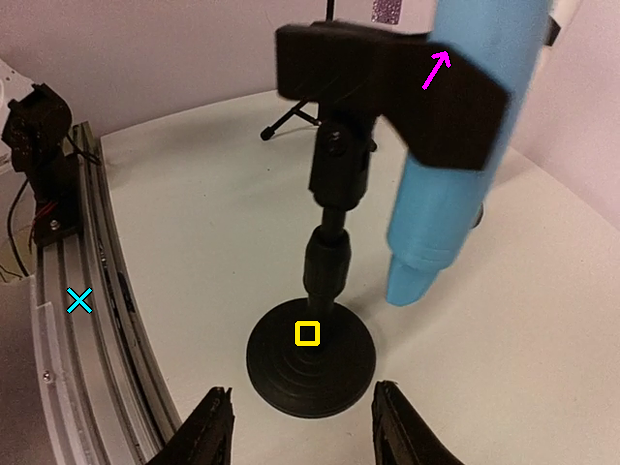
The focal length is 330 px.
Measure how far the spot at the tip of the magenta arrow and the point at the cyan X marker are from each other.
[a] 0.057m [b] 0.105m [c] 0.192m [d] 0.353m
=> d
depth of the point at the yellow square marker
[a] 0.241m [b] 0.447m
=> a
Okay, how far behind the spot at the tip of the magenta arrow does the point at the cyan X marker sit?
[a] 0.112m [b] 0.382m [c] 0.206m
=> c
